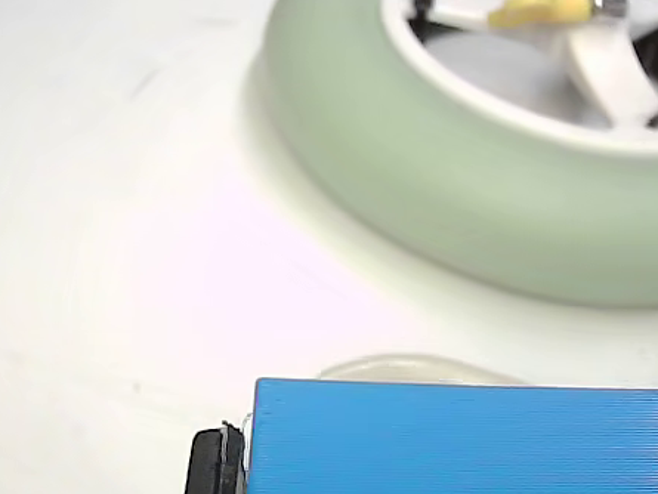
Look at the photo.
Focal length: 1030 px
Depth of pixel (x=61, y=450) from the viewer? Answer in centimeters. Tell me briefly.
36.2 cm, roughly.
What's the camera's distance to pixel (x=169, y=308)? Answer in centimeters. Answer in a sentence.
Pixel (x=169, y=308) sits about 41.9 cm away.
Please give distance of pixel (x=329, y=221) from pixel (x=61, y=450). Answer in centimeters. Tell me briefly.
roughly 16.8 cm
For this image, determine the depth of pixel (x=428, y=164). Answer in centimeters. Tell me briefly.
Approximately 40.9 cm.
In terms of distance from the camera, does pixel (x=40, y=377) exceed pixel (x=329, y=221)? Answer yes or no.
No.
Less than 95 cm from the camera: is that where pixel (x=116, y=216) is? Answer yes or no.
Yes.
